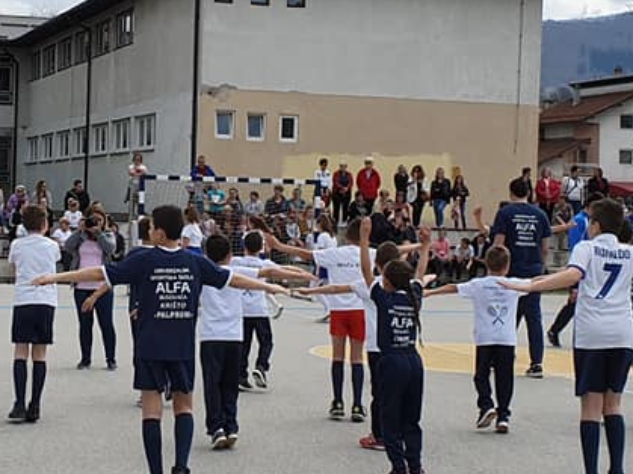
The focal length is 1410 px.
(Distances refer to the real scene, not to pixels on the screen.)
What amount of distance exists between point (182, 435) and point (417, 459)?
70.7 inches

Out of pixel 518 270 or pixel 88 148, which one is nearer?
pixel 518 270

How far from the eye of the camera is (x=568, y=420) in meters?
13.1

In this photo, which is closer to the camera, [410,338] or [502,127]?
[410,338]

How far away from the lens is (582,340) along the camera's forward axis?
9.57 metres

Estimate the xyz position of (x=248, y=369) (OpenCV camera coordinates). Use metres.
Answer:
(-0.75, 1.44, 15.31)

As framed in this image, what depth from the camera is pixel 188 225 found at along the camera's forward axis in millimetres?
18288

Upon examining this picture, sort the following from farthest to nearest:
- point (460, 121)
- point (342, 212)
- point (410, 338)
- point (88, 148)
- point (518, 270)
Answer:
point (88, 148) → point (460, 121) → point (342, 212) → point (518, 270) → point (410, 338)

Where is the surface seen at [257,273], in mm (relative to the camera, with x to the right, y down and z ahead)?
(-552, 343, 13049)

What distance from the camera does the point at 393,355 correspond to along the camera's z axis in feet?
32.3

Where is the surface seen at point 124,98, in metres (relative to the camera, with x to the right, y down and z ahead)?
(-6.77, -4.88, 49.30)

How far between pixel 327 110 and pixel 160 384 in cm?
3555

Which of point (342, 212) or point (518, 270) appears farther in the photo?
point (342, 212)

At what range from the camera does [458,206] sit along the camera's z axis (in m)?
38.9

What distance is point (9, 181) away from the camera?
211 feet

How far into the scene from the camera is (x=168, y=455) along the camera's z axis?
1050 centimetres

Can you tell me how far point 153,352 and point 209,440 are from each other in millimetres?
2721

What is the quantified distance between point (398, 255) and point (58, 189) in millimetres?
46928

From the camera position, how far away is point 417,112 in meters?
44.8

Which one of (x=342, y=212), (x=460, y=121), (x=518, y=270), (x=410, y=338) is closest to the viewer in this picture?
(x=410, y=338)

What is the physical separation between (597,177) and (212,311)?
94.9ft

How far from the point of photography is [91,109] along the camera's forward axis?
53.2 metres

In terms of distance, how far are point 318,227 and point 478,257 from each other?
568 inches
